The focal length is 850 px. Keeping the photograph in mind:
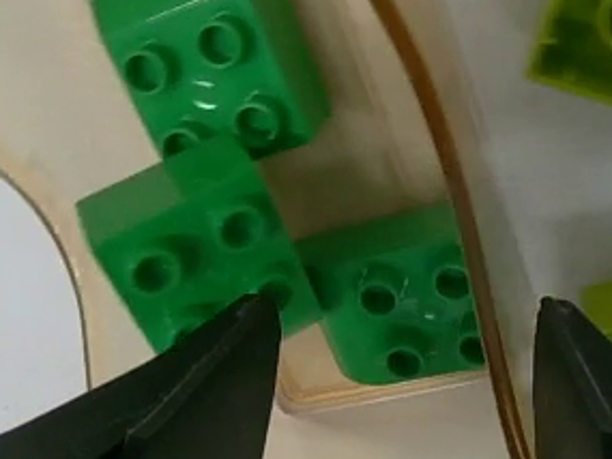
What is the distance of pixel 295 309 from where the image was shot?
0.543ft

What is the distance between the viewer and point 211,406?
11.0 cm

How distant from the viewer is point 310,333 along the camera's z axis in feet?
0.685

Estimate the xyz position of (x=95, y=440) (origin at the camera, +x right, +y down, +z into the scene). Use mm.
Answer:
(-21, 21, 87)

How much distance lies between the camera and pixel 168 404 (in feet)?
0.320

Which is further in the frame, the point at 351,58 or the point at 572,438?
the point at 351,58

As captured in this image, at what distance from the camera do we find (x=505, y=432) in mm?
208

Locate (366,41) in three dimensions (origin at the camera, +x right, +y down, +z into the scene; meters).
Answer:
(0.013, -0.039, 0.175)

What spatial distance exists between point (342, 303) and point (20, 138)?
0.090 meters

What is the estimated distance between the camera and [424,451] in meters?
0.217

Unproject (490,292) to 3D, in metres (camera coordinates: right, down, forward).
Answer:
(0.043, 0.015, 0.191)

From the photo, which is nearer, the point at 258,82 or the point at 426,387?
the point at 258,82

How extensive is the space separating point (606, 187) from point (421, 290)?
0.046 metres

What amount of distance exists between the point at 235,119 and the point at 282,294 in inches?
1.36

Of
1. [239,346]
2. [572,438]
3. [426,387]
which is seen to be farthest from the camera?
[426,387]

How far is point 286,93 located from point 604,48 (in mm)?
58

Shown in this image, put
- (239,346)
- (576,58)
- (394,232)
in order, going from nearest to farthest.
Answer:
(239,346), (576,58), (394,232)

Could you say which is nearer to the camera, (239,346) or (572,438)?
(572,438)

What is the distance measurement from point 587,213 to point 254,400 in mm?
88

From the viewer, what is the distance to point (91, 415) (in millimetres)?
95

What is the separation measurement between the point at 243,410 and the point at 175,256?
0.137ft

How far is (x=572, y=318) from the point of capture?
0.409 feet

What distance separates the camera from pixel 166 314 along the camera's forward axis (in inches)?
6.51
